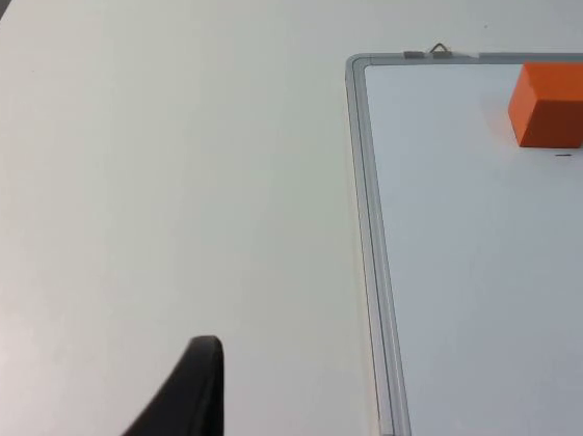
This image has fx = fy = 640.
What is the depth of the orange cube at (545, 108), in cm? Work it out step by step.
True span ≈ 6.8 cm
Opposite edges: (545, 62), (545, 146)
Span in pixels = 146 - 62 = 84 px
Distance from the camera = focal length × true span / span in pixels = 640 × 6.8 / 84 = 51.8 cm
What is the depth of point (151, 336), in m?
0.43
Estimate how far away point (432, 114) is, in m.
0.56
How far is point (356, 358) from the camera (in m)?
0.41
